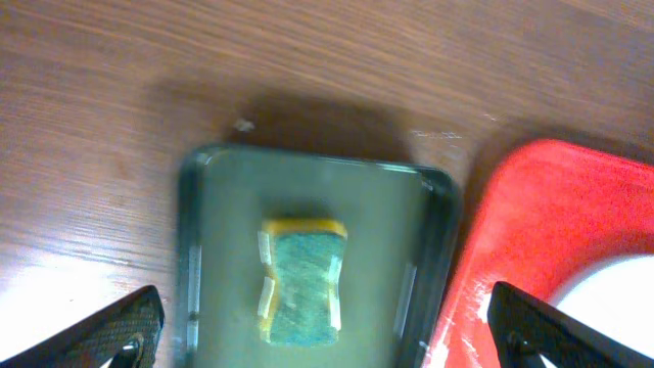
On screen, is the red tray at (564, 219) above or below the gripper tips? above
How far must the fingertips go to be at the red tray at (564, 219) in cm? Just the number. 28.8
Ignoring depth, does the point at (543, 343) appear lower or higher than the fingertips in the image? lower
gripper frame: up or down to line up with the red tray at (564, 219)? down
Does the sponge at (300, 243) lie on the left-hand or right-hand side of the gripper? left
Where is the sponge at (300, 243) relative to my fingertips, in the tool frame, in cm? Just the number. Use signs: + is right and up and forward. (-1.9, -7.3, 12.8)
